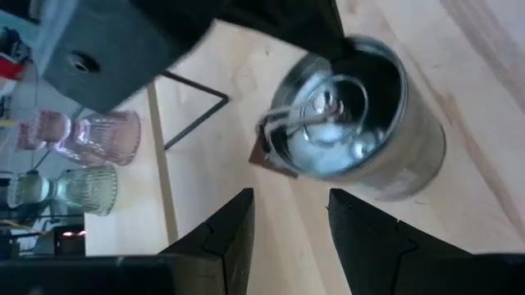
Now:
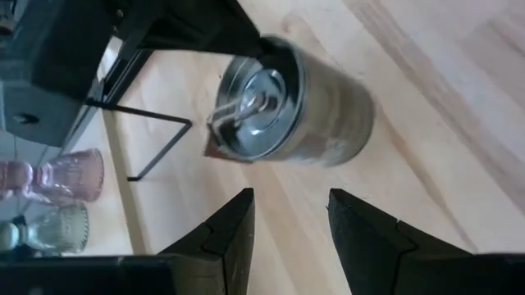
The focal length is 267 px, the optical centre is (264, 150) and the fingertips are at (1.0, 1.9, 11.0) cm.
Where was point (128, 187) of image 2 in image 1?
[165, 155]
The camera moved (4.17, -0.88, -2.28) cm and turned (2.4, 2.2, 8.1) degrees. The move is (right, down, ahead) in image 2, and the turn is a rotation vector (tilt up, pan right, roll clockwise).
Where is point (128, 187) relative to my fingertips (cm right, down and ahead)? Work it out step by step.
Same point in image 1: (165, 155)
Lens distortion: small
Corrected for the turn = (165, 155) rotated by (-2.4, -2.2, -8.1) degrees = (155, 181)
Disparity in x = 155 − 128 = 27 px
Pixels from centre = 155 − 264 = -109 px
Depth = (focal length × move right − pixels from centre × move ahead) / disparity = (267 × 4.17 − (-109) × (-2.28)) / 27 = (1113.39 − 248.52) / 27 = 864.87 / 27 = 32.0 cm
Right of the camera ≈ -16.6 cm
Down from the camera ≈ 4.5 cm
From the fingertips = (right, down, depth) − fingertips = (-16.6, 4.5, 32.0) − (1.0, 1.9, 11.0) = (-17.6, 2.6, 21.0) cm
Would closing now pinch that exact spot? no
